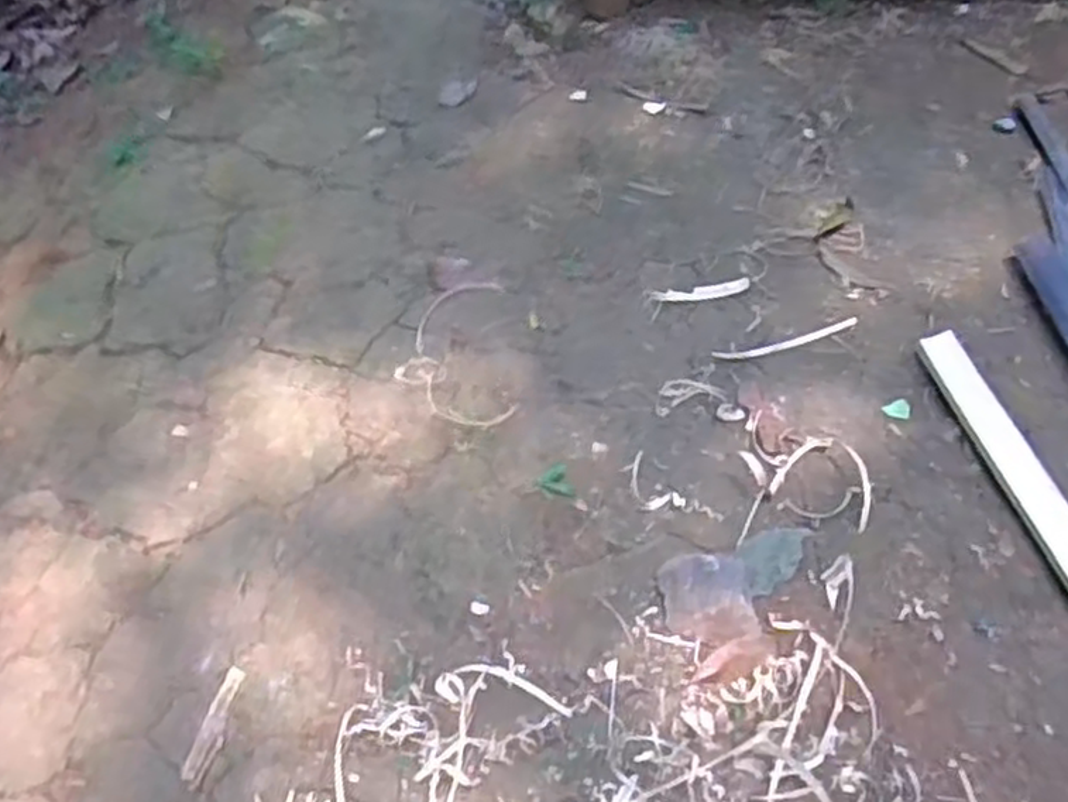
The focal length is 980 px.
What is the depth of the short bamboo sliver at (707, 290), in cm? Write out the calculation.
Edge pixels: (650, 299), (751, 283)
Actual size ≈ 11.7 cm
Size in pixels = sqrt((751 - 650)^2 + (299 - 283)^2) = 102 px
Depth = focal length * actual size / size in pixels = 980 * 11.7 / 102 = 112.4 cm
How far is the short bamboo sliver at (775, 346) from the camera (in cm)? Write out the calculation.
Edge pixels: (715, 358), (858, 321)
Actual size ≈ 16.1 cm
Size in pixels = sqrt((858 - 715)^2 + (358 - 321)^2) = 148 px
Depth = focal length * actual size / size in pixels = 980 * 16.1 / 148 = 106.6 cm
